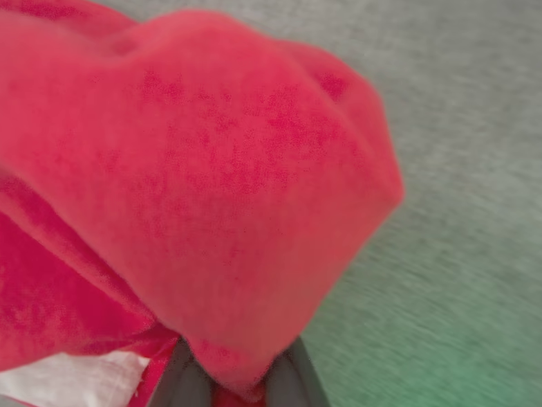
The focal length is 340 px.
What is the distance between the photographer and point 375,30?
0.349 feet

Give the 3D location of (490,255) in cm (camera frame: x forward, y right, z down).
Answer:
(9.7, 5.8, 1.4)

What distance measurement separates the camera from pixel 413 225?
3.94 inches

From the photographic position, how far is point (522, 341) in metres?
0.094

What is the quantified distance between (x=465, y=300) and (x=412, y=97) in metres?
0.058

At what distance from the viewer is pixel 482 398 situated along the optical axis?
9.5cm

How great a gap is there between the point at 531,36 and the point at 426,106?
0.108 ft

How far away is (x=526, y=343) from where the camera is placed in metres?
0.094

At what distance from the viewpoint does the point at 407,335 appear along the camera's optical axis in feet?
0.323

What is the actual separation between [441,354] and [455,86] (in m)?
0.074

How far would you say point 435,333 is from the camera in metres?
0.097

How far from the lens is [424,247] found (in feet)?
0.325

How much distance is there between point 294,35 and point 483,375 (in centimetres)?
11.1

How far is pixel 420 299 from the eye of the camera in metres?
0.098

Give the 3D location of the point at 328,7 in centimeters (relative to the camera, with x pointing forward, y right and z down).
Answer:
(10.9, 1.7, -6.0)

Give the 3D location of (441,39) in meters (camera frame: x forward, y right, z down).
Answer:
(0.103, 0.048, -0.046)

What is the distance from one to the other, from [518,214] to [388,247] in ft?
0.110
